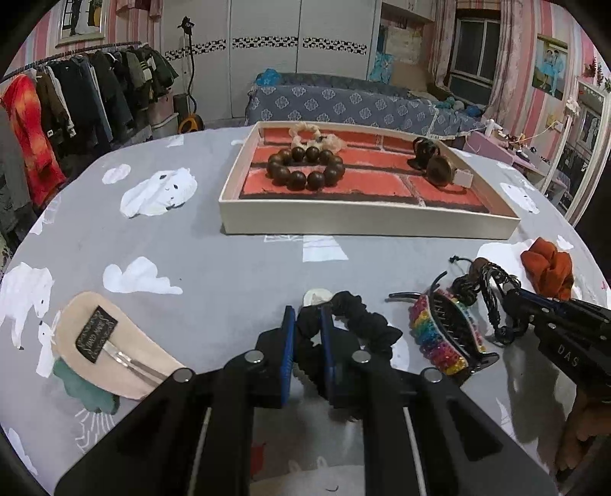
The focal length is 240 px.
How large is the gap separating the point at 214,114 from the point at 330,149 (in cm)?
341.0

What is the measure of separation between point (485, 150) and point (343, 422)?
2.016m

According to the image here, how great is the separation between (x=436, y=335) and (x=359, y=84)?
3.366 meters

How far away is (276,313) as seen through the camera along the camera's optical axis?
0.150m

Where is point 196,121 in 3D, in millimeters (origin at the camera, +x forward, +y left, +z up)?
(2453, 1417, 1668)

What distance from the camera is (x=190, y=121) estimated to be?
244.1 cm

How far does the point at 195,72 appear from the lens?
2.309 metres

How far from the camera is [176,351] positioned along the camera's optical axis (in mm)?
122

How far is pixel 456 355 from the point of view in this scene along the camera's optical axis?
0.353ft

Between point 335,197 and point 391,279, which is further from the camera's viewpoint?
point 335,197

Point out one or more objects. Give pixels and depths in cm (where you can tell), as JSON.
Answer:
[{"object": "white tray", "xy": [367, 221], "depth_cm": 19.5}, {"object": "bed", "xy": [344, 103], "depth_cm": 127.3}, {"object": "cream scrunchie", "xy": [317, 137], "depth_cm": 33.0}, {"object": "black label", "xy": [103, 340]}, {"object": "wooden bead bracelet", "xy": [306, 168]}, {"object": "clothes rack", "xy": [76, 99]}]

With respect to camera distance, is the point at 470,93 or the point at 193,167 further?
the point at 470,93

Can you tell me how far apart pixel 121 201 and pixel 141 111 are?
236.9 cm

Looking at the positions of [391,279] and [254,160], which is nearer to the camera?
[391,279]

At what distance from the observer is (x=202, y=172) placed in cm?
27.7

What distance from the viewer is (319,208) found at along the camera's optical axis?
0.602 ft

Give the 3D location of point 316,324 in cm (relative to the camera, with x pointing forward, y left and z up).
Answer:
(11.5, -0.5, -3.8)

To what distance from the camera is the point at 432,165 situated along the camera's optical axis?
11.04 inches
